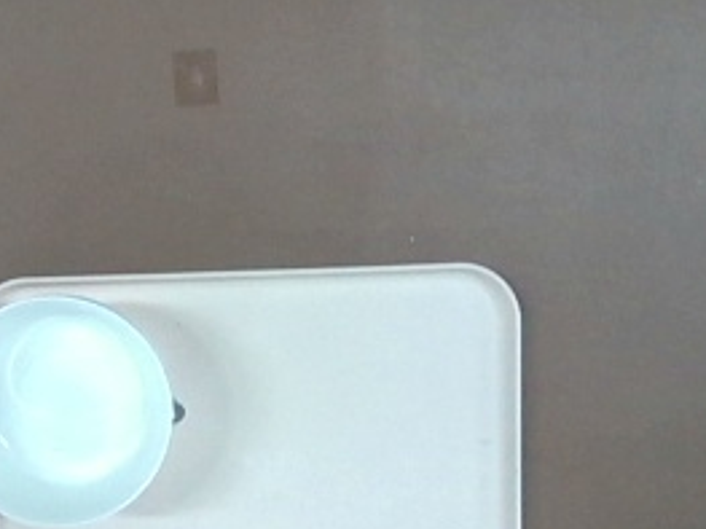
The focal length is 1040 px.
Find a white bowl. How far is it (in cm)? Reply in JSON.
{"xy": [55, 412], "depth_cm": 57.1}
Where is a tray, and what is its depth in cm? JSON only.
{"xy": [390, 455], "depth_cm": 59.3}
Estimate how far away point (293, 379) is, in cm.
58.7
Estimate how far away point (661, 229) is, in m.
0.583
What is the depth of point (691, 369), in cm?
59.2
